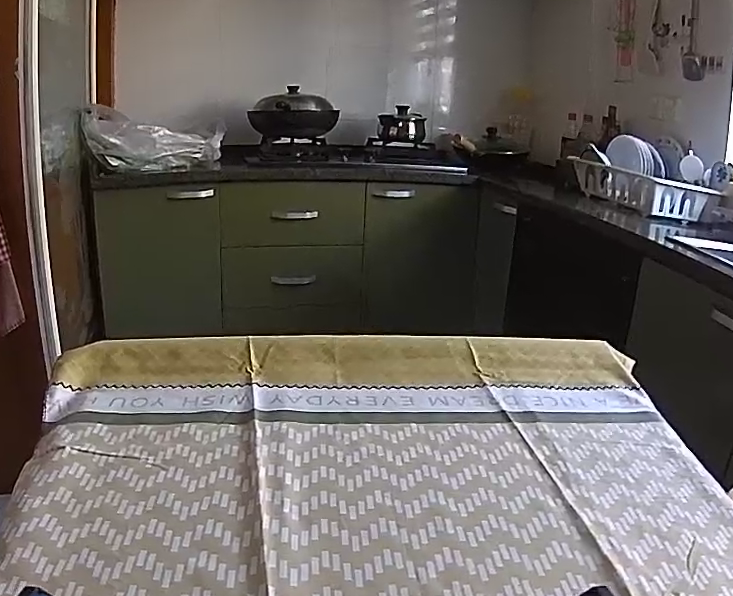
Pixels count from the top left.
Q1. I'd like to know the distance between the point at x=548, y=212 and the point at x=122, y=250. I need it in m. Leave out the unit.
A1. 1.30

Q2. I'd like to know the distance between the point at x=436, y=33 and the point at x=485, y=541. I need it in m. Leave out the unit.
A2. 2.38

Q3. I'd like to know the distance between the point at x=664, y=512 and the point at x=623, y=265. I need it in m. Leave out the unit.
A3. 0.99

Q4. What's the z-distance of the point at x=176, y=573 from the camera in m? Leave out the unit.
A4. 0.35

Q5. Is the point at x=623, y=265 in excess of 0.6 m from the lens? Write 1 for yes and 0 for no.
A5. 1

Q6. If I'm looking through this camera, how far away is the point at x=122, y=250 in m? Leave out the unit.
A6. 1.87

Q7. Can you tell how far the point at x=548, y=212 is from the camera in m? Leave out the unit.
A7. 1.66

